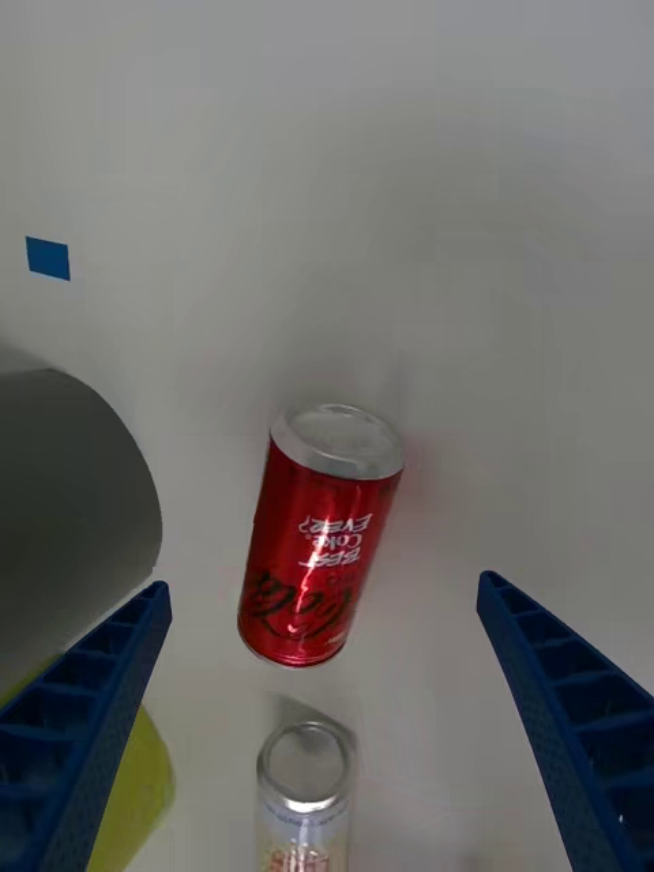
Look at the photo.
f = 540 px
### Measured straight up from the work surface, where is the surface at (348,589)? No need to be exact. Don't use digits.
four centimetres

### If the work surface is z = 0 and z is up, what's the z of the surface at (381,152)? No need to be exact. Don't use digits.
zero centimetres

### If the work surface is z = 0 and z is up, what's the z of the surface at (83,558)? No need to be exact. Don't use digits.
five centimetres

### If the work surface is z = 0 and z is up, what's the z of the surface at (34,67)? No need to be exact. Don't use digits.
zero centimetres

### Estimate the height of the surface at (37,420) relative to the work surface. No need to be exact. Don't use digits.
four centimetres

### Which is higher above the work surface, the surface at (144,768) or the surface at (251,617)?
the surface at (251,617)

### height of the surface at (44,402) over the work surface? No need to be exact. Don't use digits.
three centimetres

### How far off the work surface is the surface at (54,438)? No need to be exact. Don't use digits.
four centimetres

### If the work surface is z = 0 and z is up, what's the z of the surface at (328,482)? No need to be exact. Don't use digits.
five centimetres

